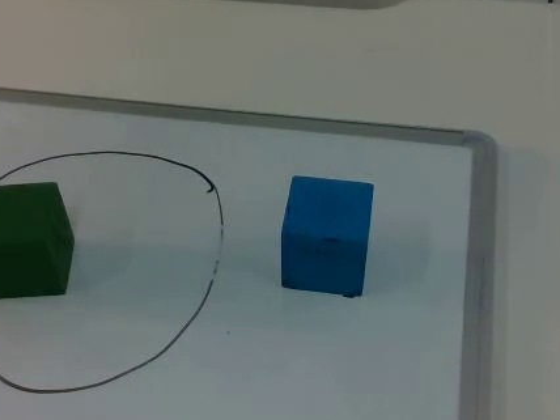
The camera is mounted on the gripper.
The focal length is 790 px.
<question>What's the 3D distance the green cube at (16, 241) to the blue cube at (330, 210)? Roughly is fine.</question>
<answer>0.18 m</answer>
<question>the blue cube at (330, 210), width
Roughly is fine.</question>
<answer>0.05 m</answer>
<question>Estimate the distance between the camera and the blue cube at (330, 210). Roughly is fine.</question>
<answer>0.45 m</answer>
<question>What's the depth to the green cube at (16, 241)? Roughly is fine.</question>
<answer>0.45 m</answer>
